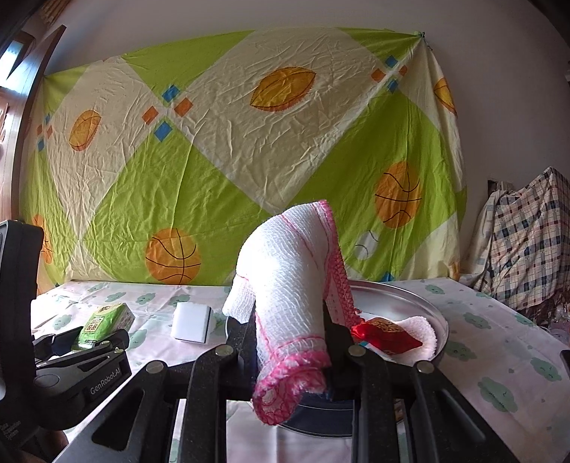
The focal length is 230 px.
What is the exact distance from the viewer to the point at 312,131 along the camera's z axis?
1.548ft

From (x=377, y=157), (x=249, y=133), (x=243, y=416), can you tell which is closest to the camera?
(x=243, y=416)

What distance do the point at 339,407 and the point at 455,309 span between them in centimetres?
36.6

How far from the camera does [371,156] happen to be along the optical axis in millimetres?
500

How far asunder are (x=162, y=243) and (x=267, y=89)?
42.7cm

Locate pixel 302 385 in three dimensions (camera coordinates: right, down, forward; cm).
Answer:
(0.6, 5.0, 6.3)

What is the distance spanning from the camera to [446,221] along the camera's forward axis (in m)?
0.48

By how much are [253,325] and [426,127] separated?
632 mm

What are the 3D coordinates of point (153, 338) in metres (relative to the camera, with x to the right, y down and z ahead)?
(-0.212, 0.167, 0.294)

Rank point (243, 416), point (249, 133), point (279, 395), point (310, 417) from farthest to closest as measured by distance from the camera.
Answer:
point (249, 133) → point (243, 416) → point (310, 417) → point (279, 395)

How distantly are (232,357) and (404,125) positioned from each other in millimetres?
613

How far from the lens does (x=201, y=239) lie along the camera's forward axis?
1.609ft

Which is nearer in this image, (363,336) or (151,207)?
(363,336)

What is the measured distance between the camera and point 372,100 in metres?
0.46

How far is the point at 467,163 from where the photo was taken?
512 millimetres

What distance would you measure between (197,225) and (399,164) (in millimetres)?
492

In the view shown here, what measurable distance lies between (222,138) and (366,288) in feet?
1.36

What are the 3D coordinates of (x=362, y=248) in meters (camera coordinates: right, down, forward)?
(0.183, 0.039, 0.526)

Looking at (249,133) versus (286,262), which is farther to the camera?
(249,133)

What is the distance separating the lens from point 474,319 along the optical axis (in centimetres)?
29.5

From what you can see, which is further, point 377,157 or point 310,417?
point 377,157

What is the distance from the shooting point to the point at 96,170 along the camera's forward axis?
0.44 m

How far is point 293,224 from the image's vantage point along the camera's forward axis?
121mm
